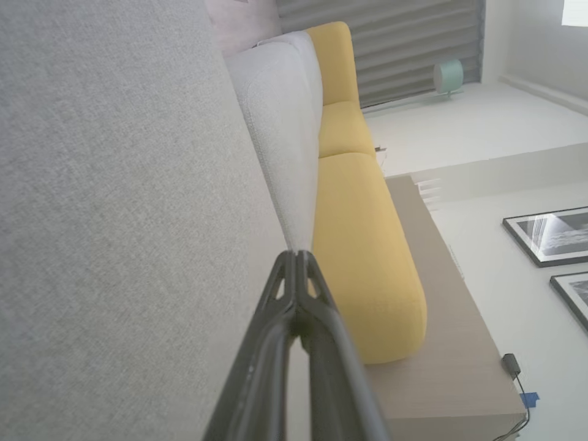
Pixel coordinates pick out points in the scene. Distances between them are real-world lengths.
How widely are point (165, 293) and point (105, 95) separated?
12.9cm

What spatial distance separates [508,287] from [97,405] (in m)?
1.700

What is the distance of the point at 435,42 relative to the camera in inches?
125.48

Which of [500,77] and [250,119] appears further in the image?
[500,77]

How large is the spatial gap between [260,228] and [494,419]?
90.6 cm

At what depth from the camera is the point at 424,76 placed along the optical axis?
3379 mm

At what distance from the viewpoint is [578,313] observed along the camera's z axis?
1189 mm

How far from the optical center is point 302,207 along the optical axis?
83.5 centimetres

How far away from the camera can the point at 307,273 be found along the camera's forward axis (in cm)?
9.5

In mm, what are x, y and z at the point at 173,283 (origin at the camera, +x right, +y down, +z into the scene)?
(-86, 45, 212)

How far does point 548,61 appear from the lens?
2.587 meters

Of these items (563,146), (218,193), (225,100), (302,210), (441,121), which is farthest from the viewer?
(441,121)

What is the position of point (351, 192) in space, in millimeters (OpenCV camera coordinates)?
(251, -124, 1329)

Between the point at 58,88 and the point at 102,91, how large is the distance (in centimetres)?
2.9

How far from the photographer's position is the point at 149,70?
0.734 ft

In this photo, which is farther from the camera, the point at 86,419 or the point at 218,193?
the point at 218,193

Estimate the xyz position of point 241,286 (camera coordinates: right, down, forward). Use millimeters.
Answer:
(-55, 69, 308)

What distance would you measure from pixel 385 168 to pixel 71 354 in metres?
2.187

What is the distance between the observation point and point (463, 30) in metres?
3.113

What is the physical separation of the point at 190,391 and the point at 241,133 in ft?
1.014

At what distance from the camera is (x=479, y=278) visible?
4.861ft

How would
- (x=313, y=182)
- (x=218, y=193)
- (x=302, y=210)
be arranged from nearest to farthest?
(x=218, y=193), (x=302, y=210), (x=313, y=182)
